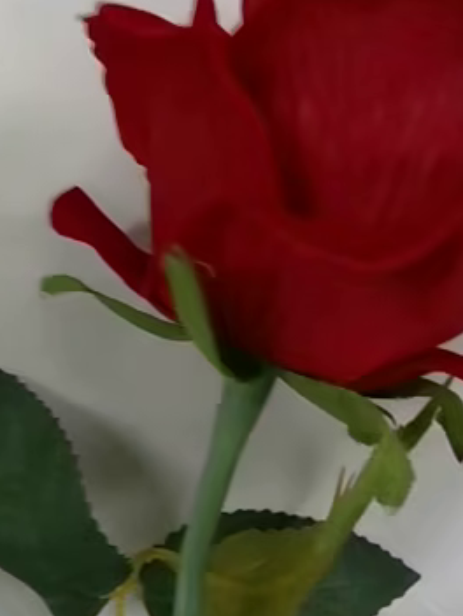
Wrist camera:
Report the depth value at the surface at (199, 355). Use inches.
It's 5.9 inches away.
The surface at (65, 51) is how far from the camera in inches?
Maybe 5.7 inches.
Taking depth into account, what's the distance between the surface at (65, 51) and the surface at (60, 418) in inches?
Estimated: 3.1 inches.
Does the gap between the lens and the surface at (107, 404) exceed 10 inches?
Nope
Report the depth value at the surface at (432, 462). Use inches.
Maybe 5.9 inches.
